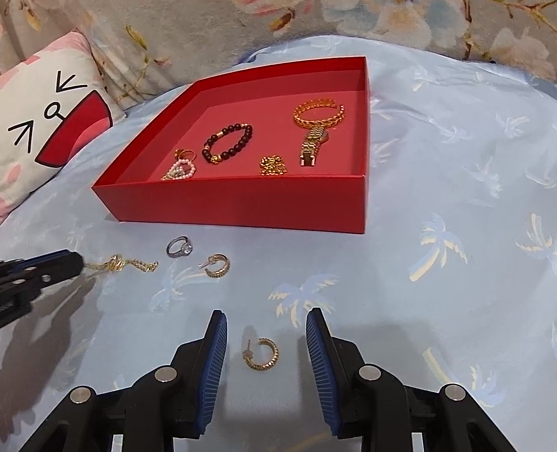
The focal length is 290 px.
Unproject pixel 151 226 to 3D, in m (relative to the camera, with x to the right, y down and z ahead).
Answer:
(-0.114, 0.000, 0.244)

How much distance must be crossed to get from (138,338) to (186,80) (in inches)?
20.51

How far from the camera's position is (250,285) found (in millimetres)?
177

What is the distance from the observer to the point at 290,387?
12.5 cm

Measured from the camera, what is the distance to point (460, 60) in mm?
313

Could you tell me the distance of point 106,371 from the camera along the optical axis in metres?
0.144

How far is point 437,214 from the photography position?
0.187m

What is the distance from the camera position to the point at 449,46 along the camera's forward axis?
0.330m

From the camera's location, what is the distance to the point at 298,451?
0.330 feet

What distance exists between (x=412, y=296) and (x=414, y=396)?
88 millimetres

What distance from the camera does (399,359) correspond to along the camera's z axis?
124 mm

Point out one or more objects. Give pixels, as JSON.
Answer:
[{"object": "gold hoop earring", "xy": [261, 354]}]

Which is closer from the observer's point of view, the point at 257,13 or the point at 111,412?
the point at 111,412

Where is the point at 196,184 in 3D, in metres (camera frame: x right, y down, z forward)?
(-0.056, -0.029, 0.192)

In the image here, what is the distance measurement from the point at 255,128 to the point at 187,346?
0.279 meters

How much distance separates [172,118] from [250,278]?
0.858 ft

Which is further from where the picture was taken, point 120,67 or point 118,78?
point 118,78

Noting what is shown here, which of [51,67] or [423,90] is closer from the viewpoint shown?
[423,90]
